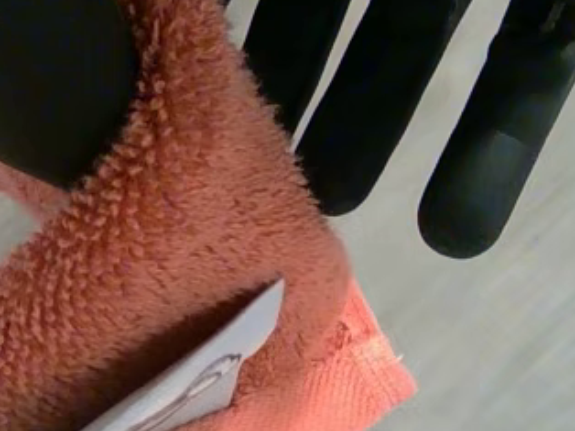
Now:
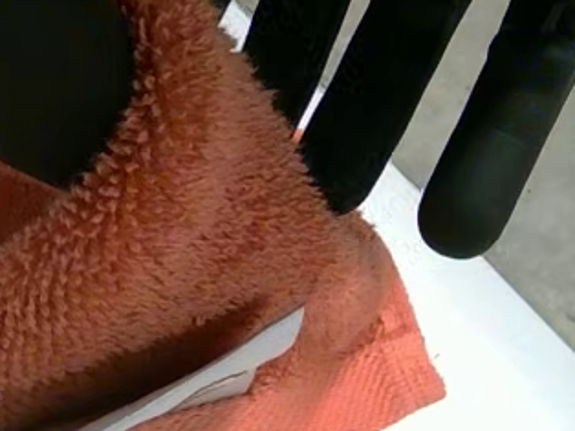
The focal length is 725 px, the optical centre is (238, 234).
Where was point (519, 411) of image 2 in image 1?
out of view
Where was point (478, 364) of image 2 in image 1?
out of view
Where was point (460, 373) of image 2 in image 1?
out of view
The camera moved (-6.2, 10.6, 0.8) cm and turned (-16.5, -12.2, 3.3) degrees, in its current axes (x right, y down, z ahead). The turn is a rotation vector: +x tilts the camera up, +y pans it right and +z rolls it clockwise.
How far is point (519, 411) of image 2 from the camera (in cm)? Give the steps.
In image 1: out of view, so can't triangulate
Depth ≈ 40.9 cm
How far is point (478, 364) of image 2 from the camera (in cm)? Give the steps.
In image 1: out of view, so can't triangulate
Depth ≈ 42.0 cm
